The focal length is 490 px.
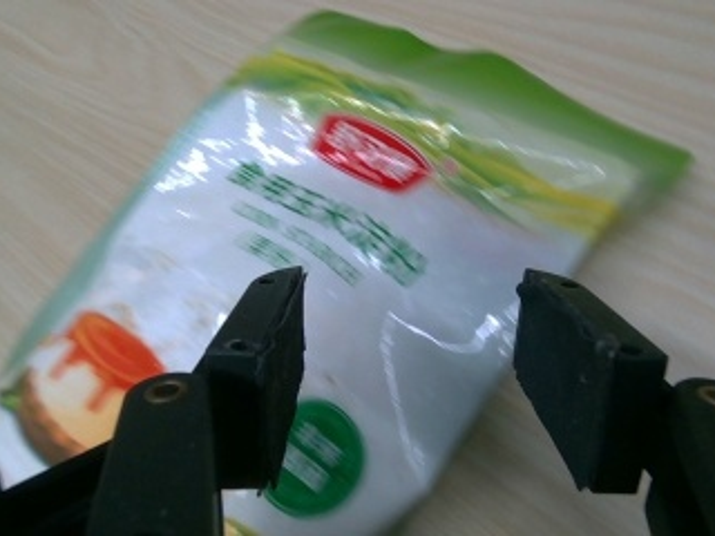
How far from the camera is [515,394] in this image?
13.7 centimetres

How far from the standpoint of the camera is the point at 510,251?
0.134 meters

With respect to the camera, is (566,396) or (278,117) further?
(278,117)

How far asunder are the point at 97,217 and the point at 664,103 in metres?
0.211

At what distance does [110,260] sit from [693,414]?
0.144m

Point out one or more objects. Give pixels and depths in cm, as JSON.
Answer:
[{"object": "green pouch", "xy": [338, 293], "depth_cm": 13.0}]

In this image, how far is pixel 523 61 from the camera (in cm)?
17.6

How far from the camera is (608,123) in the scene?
0.157 m

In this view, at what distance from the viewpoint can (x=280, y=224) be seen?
0.139 meters

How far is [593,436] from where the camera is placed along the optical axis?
0.234ft

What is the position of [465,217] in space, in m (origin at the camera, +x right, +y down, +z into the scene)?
(0.031, -0.014, 0.138)

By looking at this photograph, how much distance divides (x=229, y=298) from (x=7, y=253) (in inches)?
5.22

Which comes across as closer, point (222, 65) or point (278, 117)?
point (278, 117)

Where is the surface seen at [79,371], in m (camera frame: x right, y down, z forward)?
(-0.069, 0.026, 0.121)

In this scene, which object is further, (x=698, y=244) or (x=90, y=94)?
(x=90, y=94)

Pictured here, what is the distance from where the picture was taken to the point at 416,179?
0.470 ft

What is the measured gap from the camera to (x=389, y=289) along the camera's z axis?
130 millimetres

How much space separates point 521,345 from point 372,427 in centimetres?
4.6
